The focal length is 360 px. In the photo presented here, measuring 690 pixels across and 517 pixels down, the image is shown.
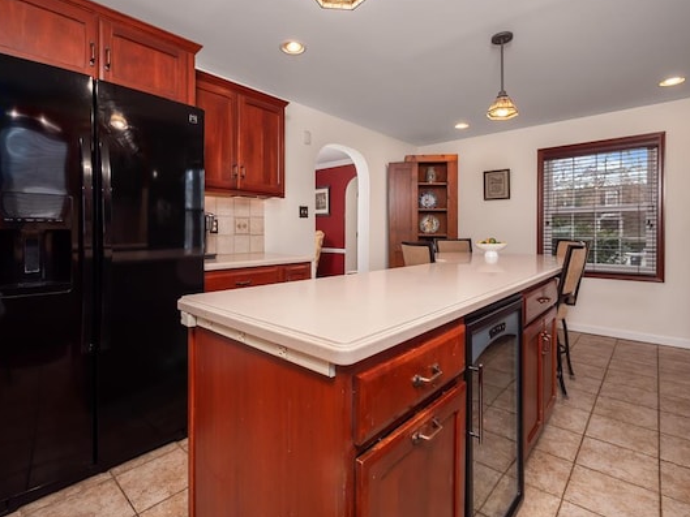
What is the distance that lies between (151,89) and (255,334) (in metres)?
1.96

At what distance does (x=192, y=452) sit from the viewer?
3.57ft

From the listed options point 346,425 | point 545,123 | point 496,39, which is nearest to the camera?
point 346,425

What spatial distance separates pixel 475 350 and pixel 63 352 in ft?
5.57

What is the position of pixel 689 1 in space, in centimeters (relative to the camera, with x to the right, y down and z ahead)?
(190, -142, 202)

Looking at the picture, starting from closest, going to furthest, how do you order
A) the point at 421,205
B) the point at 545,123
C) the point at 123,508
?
the point at 123,508, the point at 545,123, the point at 421,205

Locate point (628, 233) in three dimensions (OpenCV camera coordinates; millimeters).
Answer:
(2983, -261, 3850)

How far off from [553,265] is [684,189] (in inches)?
98.7

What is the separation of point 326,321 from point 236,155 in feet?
7.39

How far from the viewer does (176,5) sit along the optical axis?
203 cm

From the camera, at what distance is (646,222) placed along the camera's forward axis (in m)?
3.73

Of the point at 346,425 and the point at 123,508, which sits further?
the point at 123,508

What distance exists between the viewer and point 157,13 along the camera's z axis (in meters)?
2.10

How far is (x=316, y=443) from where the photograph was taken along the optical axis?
70 centimetres

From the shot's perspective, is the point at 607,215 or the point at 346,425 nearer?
the point at 346,425

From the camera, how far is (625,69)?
9.31 ft

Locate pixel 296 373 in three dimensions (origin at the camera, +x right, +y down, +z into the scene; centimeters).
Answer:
(-10, 23, 73)

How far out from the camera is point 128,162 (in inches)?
67.5

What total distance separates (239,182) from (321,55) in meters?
1.10

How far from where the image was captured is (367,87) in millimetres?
3187

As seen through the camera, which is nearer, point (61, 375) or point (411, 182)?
point (61, 375)

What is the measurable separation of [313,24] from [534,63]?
1.68m

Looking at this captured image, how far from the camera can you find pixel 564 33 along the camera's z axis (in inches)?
91.5
